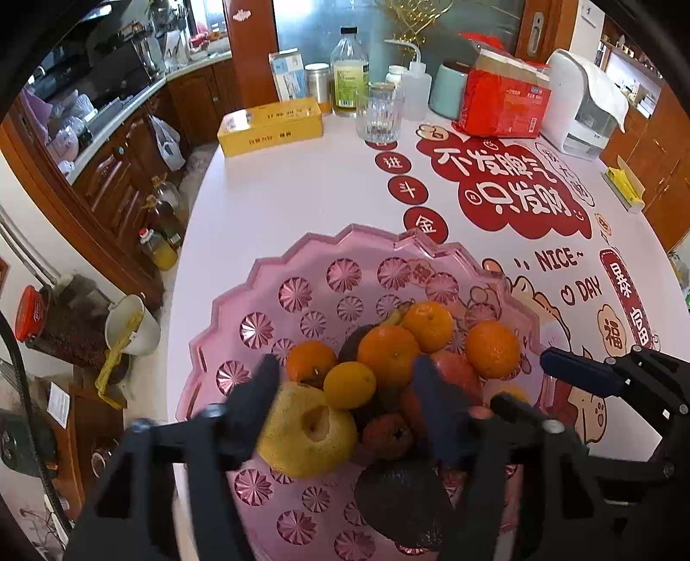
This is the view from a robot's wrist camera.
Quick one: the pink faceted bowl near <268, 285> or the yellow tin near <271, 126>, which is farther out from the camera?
the yellow tin
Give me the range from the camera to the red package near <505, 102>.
~34.7 cm
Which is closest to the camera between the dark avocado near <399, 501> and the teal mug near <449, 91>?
the dark avocado
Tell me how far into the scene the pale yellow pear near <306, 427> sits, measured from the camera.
~14.7 cm
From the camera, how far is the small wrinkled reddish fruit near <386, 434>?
~14.8 cm
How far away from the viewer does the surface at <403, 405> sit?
~16.4 cm
